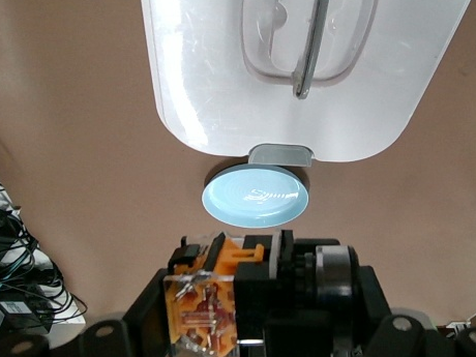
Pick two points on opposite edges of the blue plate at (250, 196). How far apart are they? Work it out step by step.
True size ≈ 17.9 cm
Edges: (203, 196), (307, 196)
Size in the image = 307 - 203 = 104 px
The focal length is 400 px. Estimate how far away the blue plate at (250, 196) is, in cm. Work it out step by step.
Depth = focal length * true size / size in the image = 400 * 17.9 / 104 = 68.8 cm
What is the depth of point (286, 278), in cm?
12.7
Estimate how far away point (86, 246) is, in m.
0.823
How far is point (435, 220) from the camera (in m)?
0.816
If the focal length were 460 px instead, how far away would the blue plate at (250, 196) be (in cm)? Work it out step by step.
Depth = focal length * true size / size in the image = 460 * 17.9 / 104 = 79.2 cm
